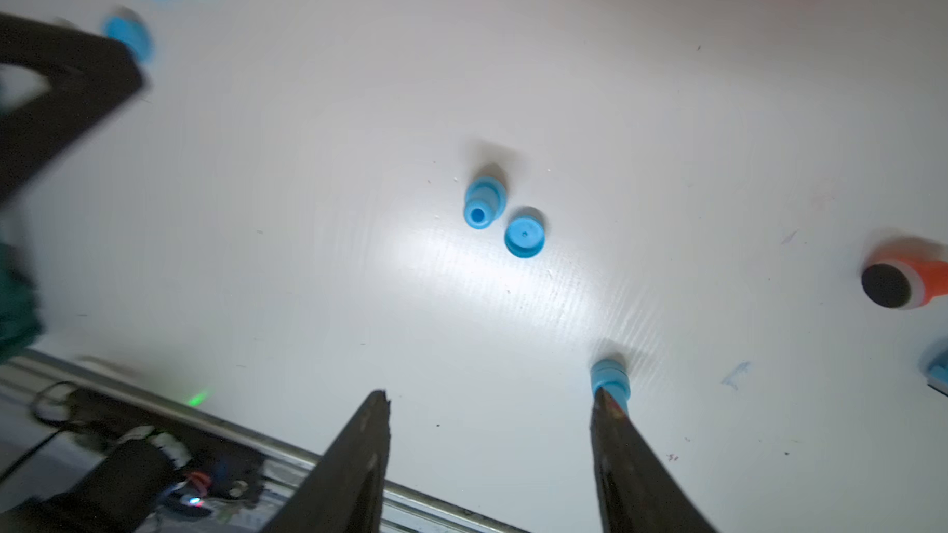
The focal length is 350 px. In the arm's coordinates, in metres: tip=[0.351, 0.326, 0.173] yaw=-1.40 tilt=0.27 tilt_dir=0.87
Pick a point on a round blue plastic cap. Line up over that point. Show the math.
Round blue plastic cap: pixel (524, 232)
Spot straight below the gripper: (528, 241)
Gap right in the picture ≈ -0.003 m
Gap up in the picture ≈ 0.006 m
Picture right, in the arm's axes = (cos(yaw), sin(yaw)) = (cos(-1.40), sin(-1.40)) = (0.170, -0.985)
Picture up, in the arm's axes = (-sin(yaw), cos(yaw)) = (0.985, 0.170)
Move = gap right · picture right + gap up · picture up = -0.003 · (0.170, -0.985) + 0.006 · (0.985, 0.170) = (0.005, 0.004) m
Goal = tip + move = (0.351, 0.326) + (0.005, 0.004) = (0.356, 0.330) m
Length of the move = √(0.005² + 0.004²) = 0.006 m
Lined up before the move (within 0.02 m)? 0.006 < 0.02, so yes
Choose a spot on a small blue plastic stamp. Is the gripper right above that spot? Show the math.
Small blue plastic stamp: pixel (486, 191)
Spot straight below the gripper: (528, 241)
Gap right in the picture ≈ -0.026 m
Gap up in the picture ≈ 0.033 m
Picture right, in the arm's axes = (cos(yaw), sin(yaw)) = (cos(-1.40), sin(-1.40)) = (0.170, -0.985)
Picture up, in the arm's axes = (-sin(yaw), cos(yaw)) = (0.985, 0.170)
Move = gap right · picture right + gap up · picture up = -0.026 · (0.170, -0.985) + 0.033 · (0.985, 0.170) = (0.028, 0.031) m
Goal = tip + move = (0.351, 0.326) + (0.028, 0.031) = (0.379, 0.357) m
Length of the move = √(0.028² + 0.031²) = 0.042 m
Lined up (within 0.02 m)? 0.042 ≥ 0.02, so no
